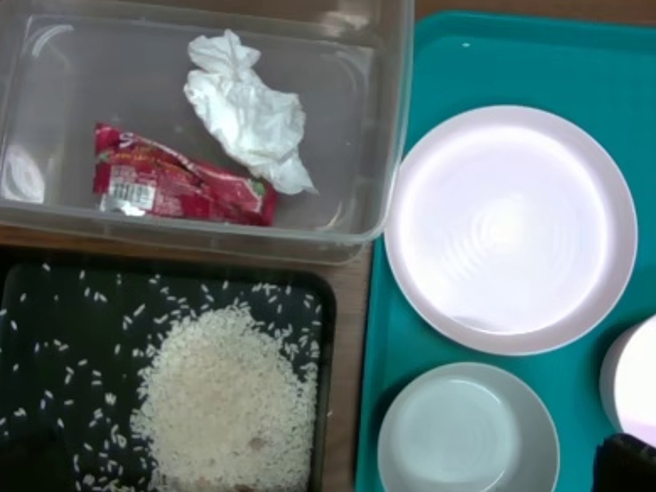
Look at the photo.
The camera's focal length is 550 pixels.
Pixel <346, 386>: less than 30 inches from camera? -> Yes.
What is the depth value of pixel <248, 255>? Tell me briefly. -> It's about 16 inches away.
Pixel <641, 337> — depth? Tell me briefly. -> It's about 15 inches away.
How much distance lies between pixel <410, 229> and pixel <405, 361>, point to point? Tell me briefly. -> ~4 inches
